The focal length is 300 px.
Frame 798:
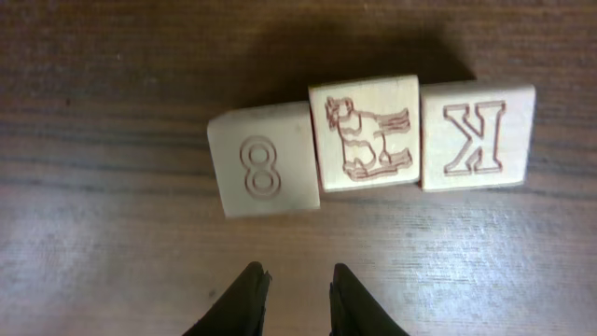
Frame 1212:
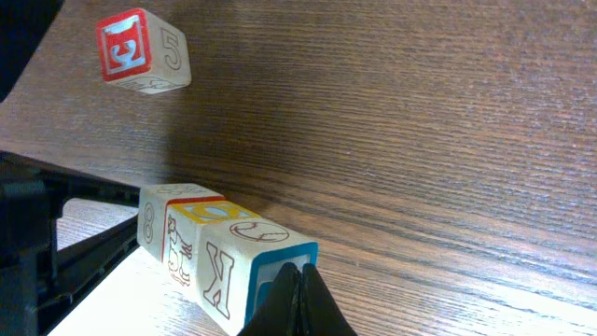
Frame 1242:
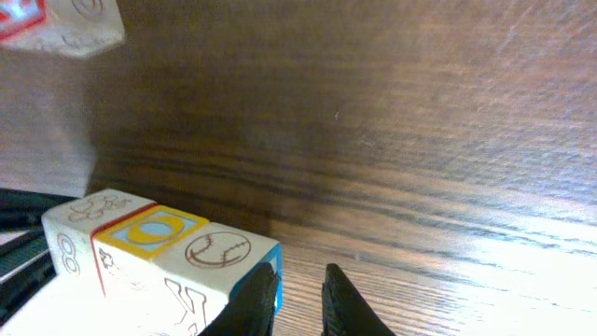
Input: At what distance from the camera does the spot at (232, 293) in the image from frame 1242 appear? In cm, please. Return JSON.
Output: {"value_cm": 8.9}
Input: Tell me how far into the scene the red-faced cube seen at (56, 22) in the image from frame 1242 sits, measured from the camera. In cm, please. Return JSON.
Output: {"value_cm": 10.1}
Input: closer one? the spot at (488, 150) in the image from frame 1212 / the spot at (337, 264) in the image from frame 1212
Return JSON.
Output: {"value": "spot at (488, 150) in the image from frame 1212"}
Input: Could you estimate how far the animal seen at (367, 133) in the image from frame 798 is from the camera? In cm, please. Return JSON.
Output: {"value_cm": 8.6}
